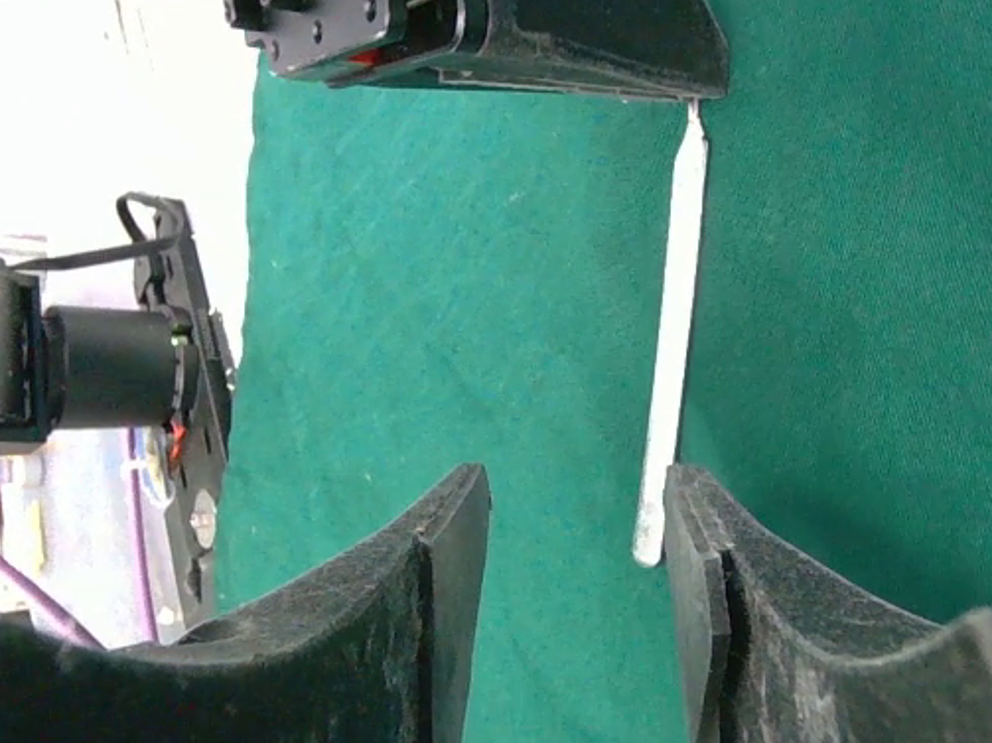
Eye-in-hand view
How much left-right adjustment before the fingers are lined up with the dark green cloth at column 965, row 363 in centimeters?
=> 7.3 cm to the right
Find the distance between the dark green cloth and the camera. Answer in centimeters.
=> 14.4 cm
